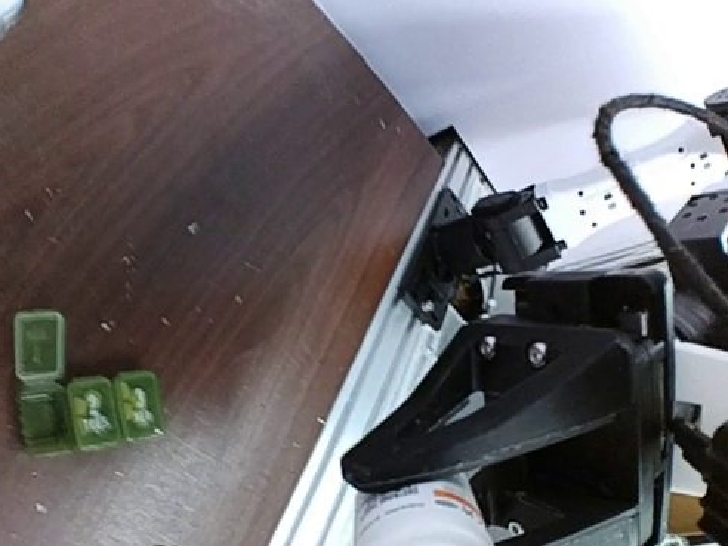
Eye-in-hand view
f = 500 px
Q1. Estimate the distance from the camera to the small dark-green pill box located at <83, 403>. In mm, please. Answer in a sentence.
A1. From the viewpoint of this photo, the small dark-green pill box located at <83, 403> is 246 mm away.

Q2. Measure the straight-line distance from point <55, 422> to the small dark-green pill box located at <83, 403>. In mm, please. Answer in a sentence.
A2. The vector from point <55, 422> to the small dark-green pill box located at <83, 403> has a length of 21 mm.

Q3. Looking at this photo, what's the depth of point <727, 537>, in mm? Answer in a sentence.
A3. From the viewpoint of this photo, point <727, 537> is 91 mm away.

Q4. Depth comparison between point <317, 88> and point <21, 215>: which is farther? Answer in a sentence.
A4. Comparing how far point <317, 88> and point <21, 215> are from the camera, the farther is point <317, 88>.

Q5. For the log: distance between point <317, 88> and point <21, 215>, in mm? Answer in a sentence.
A5. The vector from point <317, 88> to point <21, 215> has a length of 343 mm.

Q6. What's the depth of point <577, 65> in this frame, in mm? Answer in a sentence.
A6. The photo places point <577, 65> at a depth of 570 mm.

